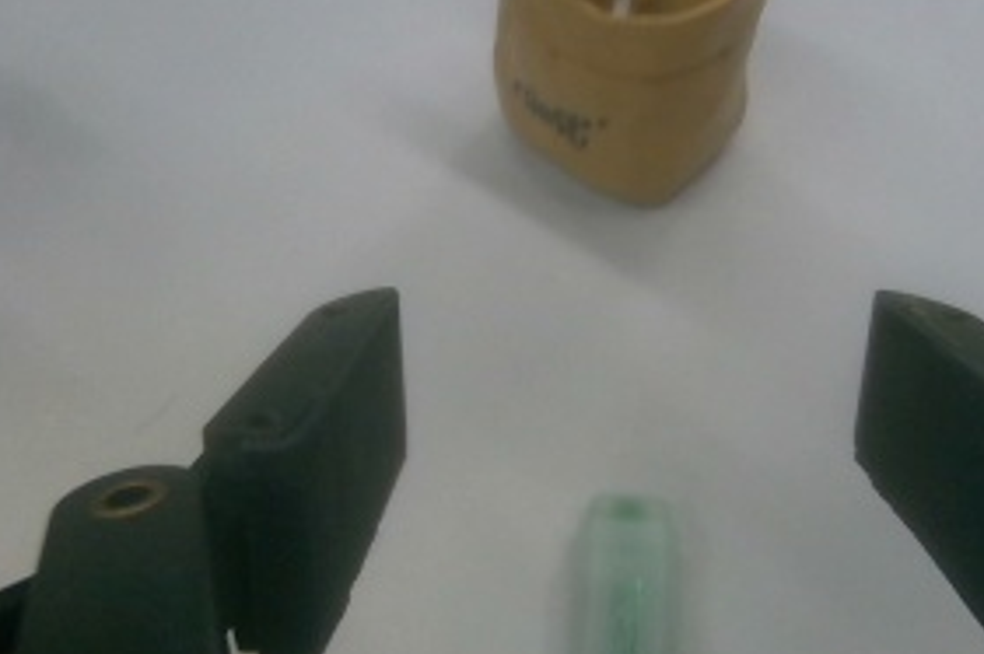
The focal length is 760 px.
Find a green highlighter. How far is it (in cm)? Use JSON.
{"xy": [628, 540], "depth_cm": 18.0}
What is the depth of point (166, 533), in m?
0.061
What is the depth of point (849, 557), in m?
0.192
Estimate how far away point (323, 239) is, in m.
0.255
